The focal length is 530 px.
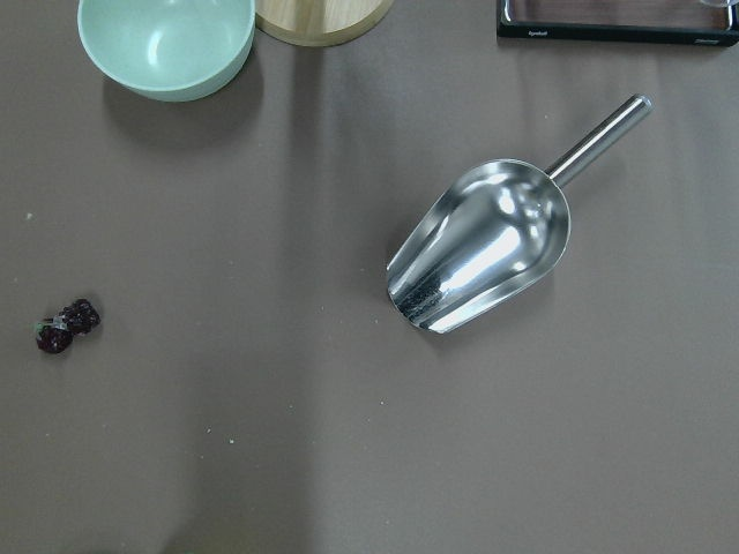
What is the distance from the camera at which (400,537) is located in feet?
1.30

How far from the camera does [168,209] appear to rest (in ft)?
1.43

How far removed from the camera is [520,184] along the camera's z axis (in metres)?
0.41

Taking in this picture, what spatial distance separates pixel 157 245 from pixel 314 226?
0.13 meters

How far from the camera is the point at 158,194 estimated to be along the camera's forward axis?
0.44m

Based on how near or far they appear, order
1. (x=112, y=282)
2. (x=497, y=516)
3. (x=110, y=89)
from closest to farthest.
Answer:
(x=497, y=516), (x=112, y=282), (x=110, y=89)

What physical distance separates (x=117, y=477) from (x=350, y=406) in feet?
0.60

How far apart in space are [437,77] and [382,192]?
11.3 cm

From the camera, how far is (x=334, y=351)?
0.42 m

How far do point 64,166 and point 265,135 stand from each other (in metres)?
0.17

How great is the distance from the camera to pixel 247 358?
0.42 m

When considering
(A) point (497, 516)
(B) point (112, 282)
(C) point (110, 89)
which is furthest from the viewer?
(C) point (110, 89)

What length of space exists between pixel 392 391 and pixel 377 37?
0.991ft

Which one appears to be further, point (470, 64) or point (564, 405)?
point (470, 64)

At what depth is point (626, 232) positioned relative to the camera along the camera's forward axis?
0.44m

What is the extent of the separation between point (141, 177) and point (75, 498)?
254mm

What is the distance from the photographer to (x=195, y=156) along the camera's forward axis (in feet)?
1.46

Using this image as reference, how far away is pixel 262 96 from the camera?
45.4 centimetres

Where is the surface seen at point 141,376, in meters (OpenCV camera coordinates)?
(-0.178, 0.079, 0.414)

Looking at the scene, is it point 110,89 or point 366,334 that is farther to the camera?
point 110,89

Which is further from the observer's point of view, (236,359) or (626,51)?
(626,51)

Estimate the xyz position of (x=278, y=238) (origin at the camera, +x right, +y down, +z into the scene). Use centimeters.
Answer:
(-7.5, -3.0, 43.3)

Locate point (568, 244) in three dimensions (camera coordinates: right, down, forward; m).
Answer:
(0.161, -0.025, 0.435)
